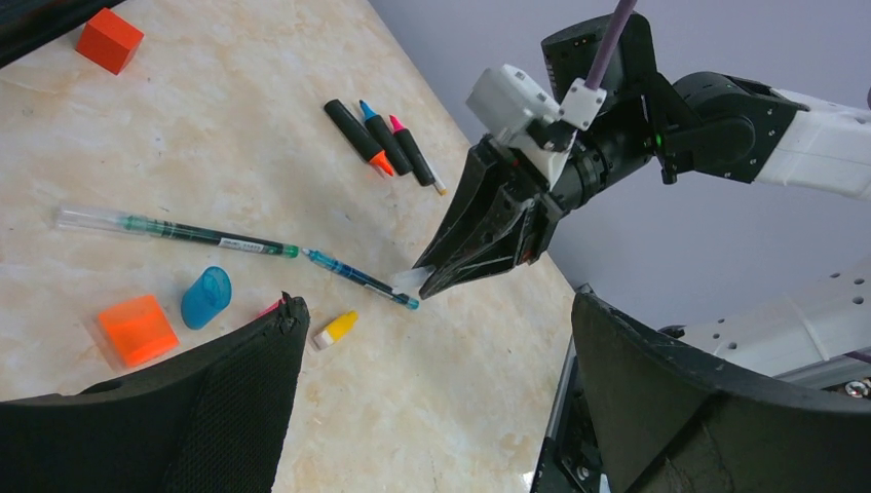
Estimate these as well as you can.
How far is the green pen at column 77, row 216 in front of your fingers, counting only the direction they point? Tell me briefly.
About 8.5 centimetres along the axis.

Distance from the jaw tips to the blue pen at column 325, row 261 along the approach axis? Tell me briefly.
About 13.6 centimetres.

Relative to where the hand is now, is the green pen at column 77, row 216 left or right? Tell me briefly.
For the green pen at column 77, row 216, it's left.

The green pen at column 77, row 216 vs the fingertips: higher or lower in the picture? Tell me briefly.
In the picture, the green pen at column 77, row 216 appears higher than the fingertips.

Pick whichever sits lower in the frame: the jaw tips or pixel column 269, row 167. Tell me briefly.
In the frame, the jaw tips appear lower than pixel column 269, row 167.

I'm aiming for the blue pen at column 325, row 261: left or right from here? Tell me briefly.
Left!

